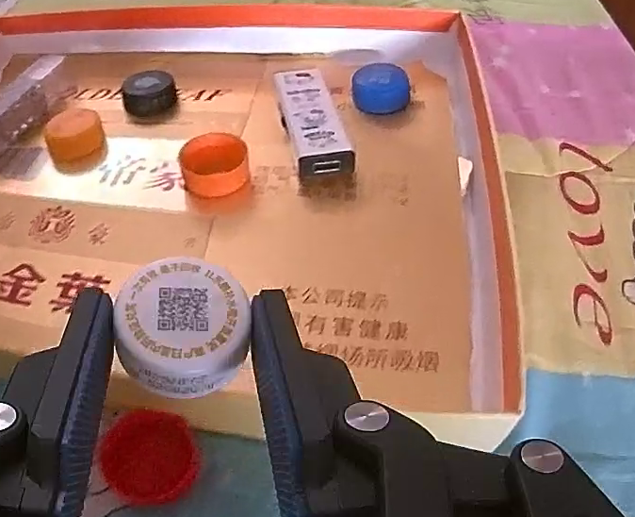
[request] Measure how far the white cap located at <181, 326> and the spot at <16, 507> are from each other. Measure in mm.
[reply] Best guess: 58mm.
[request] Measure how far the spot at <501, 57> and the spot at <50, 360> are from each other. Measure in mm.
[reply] Best guess: 314mm.
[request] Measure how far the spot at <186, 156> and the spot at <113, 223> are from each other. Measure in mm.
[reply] Best guess: 42mm.
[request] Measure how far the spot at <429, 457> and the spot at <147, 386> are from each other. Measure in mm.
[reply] Best guess: 64mm.
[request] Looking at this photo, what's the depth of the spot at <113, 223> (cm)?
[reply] Maybe 23.4cm.
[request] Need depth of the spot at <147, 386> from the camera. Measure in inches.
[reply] Close to 4.6in.
